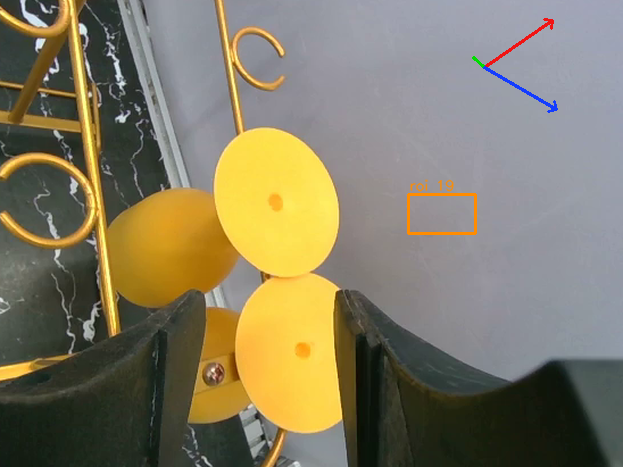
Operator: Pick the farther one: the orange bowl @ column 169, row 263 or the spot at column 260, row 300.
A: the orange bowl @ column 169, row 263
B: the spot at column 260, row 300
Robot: A: the orange bowl @ column 169, row 263
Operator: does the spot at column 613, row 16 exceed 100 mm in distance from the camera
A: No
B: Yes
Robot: B: Yes
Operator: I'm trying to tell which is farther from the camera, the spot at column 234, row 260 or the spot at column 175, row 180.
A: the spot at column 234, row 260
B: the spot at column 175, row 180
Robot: B: the spot at column 175, row 180
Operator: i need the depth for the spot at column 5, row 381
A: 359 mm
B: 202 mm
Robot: A: 359 mm
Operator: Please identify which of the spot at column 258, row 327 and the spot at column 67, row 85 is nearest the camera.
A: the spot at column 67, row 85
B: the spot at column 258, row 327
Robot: B: the spot at column 258, row 327
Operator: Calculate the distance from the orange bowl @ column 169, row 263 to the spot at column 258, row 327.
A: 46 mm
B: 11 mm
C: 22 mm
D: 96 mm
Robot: D: 96 mm
